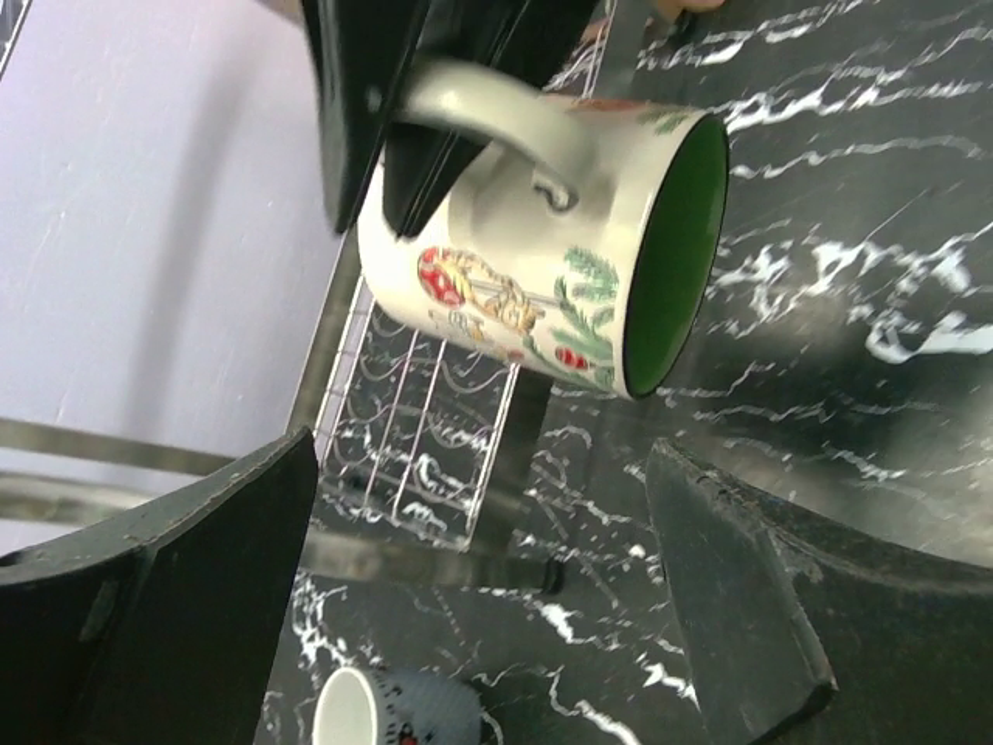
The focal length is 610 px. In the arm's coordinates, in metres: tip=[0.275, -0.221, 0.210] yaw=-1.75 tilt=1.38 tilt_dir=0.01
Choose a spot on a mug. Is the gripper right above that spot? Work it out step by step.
Mug: at (563, 259)
Going straight down, the gripper lands at: (794, 547)
Error right in the picture ≈ 0.011 m (measured in the arm's xy plane; from this camera angle, the point appears left of the landing spot)
Error up in the picture ≈ 0.065 m
Picture right, in the arm's axes = (cos(yaw), sin(yaw)) = (cos(-1.75), sin(-1.75)) = (-0.178, -0.984)
Picture up, in the arm's axes = (-sin(yaw), cos(yaw)) = (0.984, -0.178)
Move = error right × picture right + error up × picture up = 0.011 × (-0.178, -0.984) + 0.065 × (0.984, -0.178) = (0.062, -0.022) m
New position = tip + move = (0.275, -0.221) + (0.062, -0.022) = (0.337, -0.243) m
Distance to move = √(0.062² + (-0.022)²) = 0.066 m
Lined up (within 0.02 m)? 0.066 ≥ 0.02, so no
